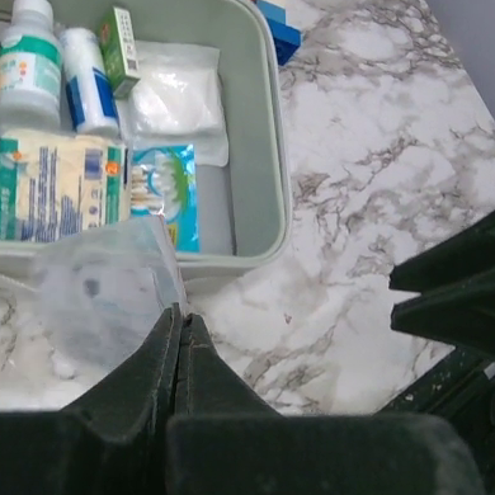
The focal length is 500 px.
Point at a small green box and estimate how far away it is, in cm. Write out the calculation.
Location: (116, 34)
Edge pixels: (111, 10), (127, 96)
Span in pixels = sqrt((127 - 111)**2 + (96 - 10)**2) = 87 px
True span ~ 6.4 cm
Depth = focal length * true span / span in pixels = 500 * 6.4 / 87 = 36.8 cm
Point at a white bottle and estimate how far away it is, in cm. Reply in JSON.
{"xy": [28, 64], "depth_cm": 33.1}
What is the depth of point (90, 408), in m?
0.078
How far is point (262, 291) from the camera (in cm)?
41.5
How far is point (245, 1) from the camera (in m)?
0.382
